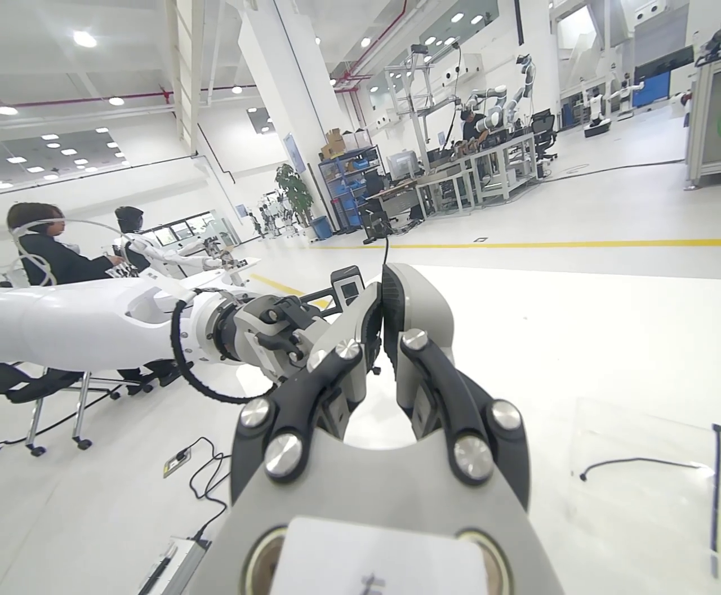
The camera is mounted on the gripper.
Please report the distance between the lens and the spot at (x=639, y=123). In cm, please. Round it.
481
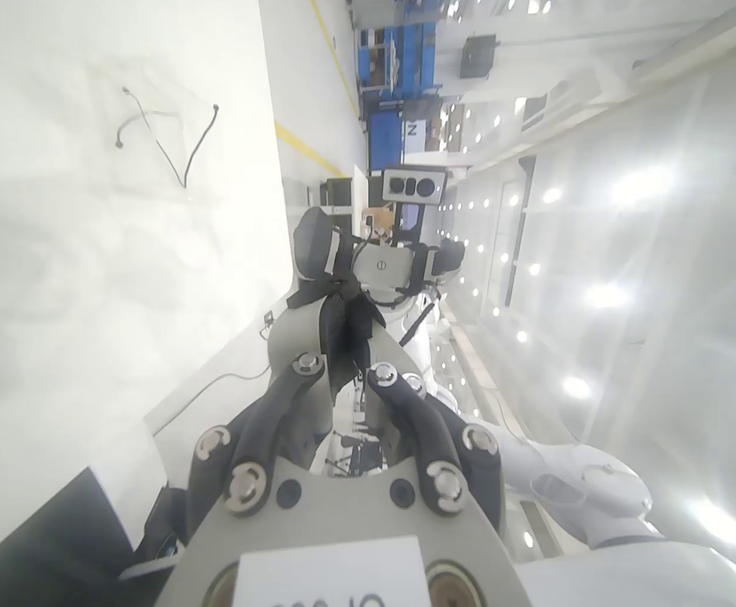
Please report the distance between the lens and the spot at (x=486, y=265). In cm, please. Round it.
634
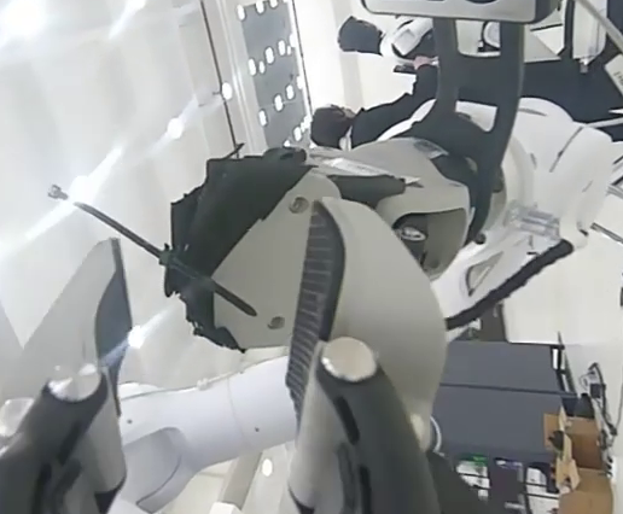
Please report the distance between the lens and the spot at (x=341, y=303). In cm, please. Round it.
10
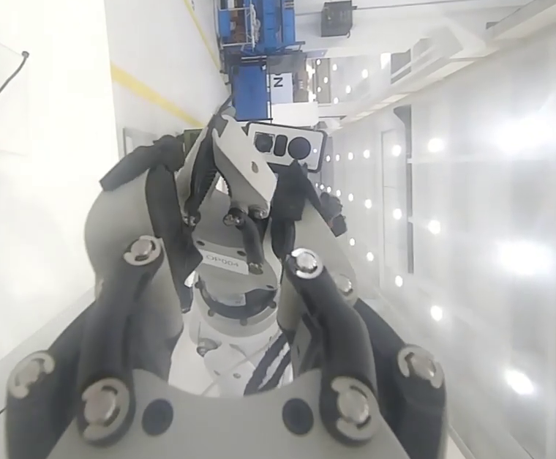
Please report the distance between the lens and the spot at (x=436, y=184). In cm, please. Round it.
556
